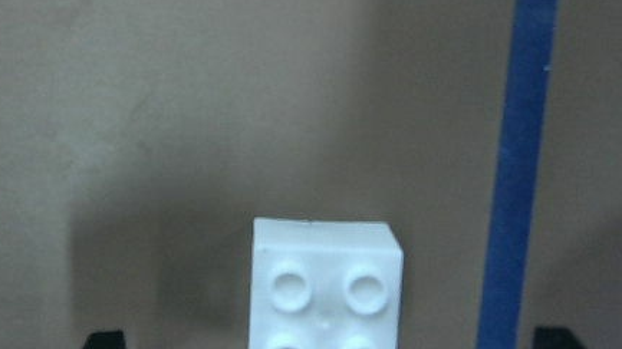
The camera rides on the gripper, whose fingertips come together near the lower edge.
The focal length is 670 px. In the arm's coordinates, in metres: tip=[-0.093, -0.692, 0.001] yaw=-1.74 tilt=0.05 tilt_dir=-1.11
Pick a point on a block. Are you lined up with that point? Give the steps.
Block: pixel (326, 279)
Spot straight below the gripper: (332, 337)
Offset right in the image ≈ -0.003 m
Offset up in the image ≈ 0.019 m
Image right, in the arm's axes = (cos(yaw), sin(yaw)) = (cos(-1.74), sin(-1.74)) = (-0.168, -0.986)
Image up, in the arm's axes = (-sin(yaw), cos(yaw)) = (0.986, -0.168)
Move = offset right × image right + offset up × image up = -0.003 × (-0.168, -0.986) + 0.019 × (0.986, -0.168) = (0.019, 0.000) m
Target = tip + move = (-0.093, -0.692) + (0.019, 0.000) = (-0.074, -0.692) m
Distance to move = √(0.019² + 0.000²) = 0.019 m
Lined up (within 0.02 m)? 0.019 < 0.02, so yes
